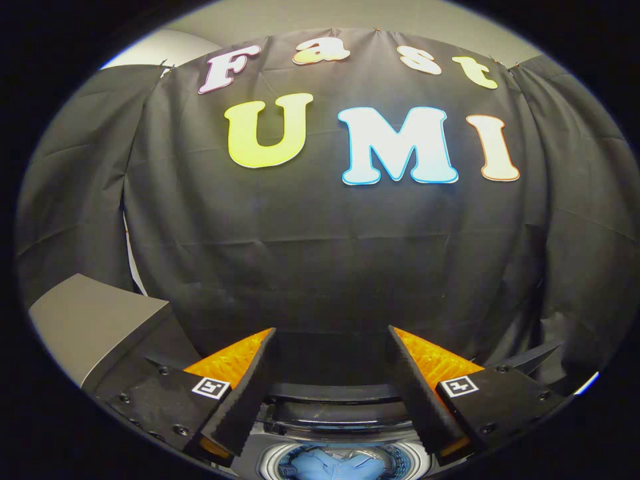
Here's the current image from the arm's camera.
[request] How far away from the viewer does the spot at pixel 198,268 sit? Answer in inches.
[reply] 27.0
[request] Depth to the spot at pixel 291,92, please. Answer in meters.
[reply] 0.568
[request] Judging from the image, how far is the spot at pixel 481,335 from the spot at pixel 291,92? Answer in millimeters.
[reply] 1317
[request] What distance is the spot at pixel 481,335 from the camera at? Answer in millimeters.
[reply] 621
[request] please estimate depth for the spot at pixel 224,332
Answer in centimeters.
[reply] 72.6
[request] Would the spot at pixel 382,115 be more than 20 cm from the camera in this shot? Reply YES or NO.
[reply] YES
